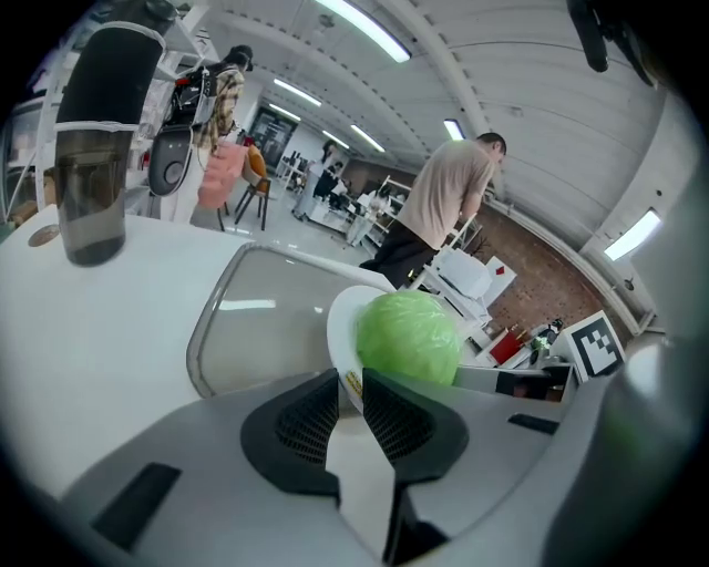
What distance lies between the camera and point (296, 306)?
0.683 feet

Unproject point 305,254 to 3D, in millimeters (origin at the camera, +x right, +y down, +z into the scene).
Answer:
(-90, -61, 326)

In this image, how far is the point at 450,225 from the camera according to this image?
3.125ft

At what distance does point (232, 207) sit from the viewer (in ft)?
6.11

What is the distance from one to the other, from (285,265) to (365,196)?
108.80 inches

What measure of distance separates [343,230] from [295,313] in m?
3.67

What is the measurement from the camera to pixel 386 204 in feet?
9.42

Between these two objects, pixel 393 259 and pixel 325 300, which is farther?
pixel 393 259

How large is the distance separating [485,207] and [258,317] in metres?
4.54

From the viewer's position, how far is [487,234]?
9.583 ft

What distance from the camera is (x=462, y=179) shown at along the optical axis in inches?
31.37

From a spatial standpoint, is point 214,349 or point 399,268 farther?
point 399,268

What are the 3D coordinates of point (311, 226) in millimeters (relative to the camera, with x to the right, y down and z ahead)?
(-733, -1102, 3046)

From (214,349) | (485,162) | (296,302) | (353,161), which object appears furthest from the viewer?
(353,161)

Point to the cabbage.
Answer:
(408, 337)

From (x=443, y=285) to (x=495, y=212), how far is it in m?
3.40

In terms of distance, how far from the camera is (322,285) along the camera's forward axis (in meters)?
0.28

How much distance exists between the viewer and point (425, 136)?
107.08 inches
